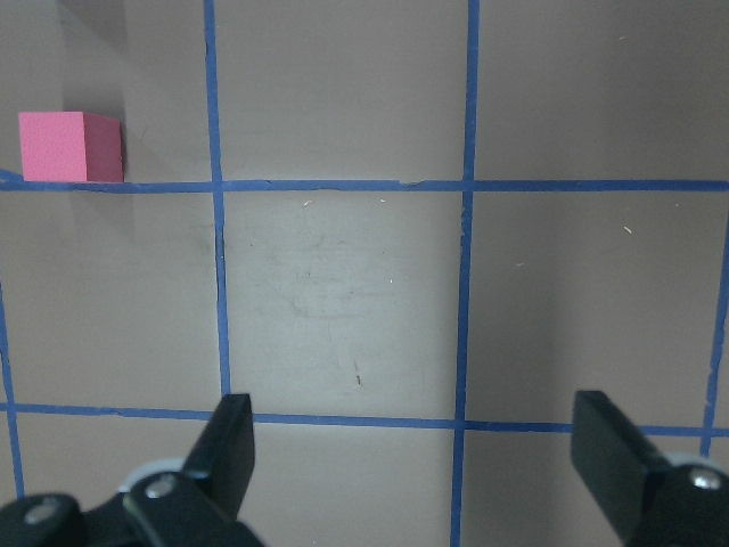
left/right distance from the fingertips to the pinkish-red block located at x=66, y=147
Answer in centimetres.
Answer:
28.6 left
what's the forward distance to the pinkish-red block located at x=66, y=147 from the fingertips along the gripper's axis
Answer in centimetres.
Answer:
32.0
